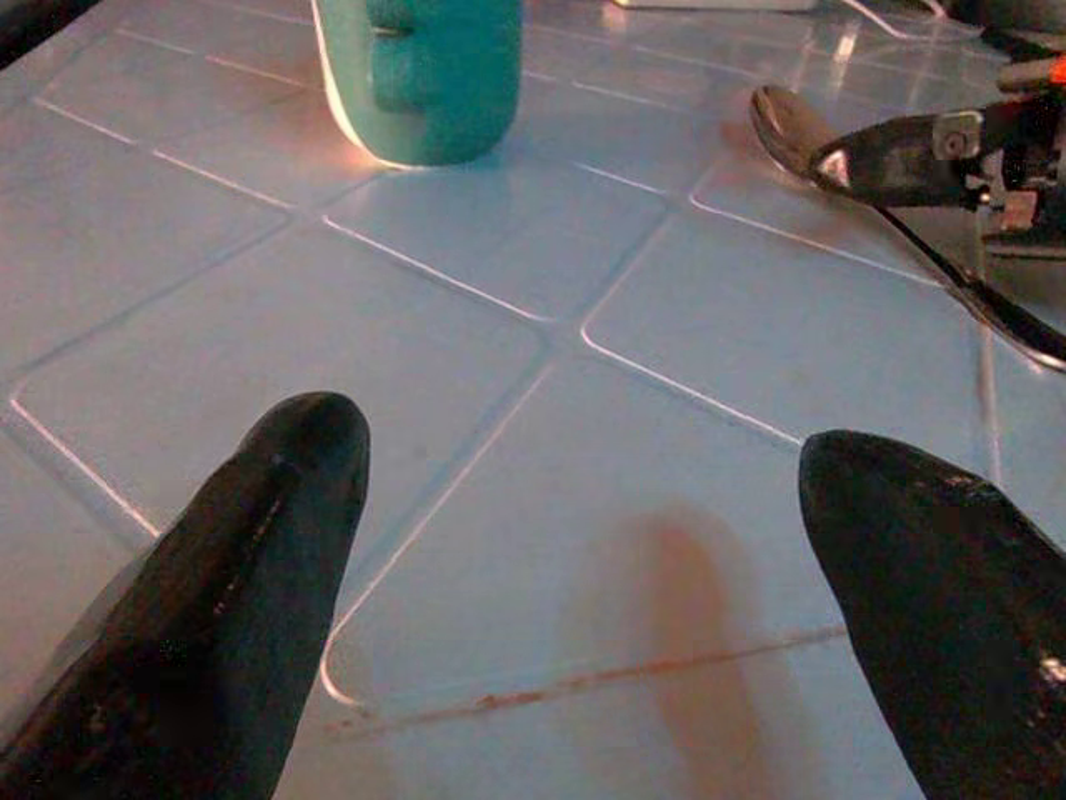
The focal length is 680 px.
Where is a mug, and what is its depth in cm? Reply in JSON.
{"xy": [422, 75], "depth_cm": 22.5}
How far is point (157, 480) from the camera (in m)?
0.139
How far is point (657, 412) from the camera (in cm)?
16.2
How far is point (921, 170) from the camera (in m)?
0.220
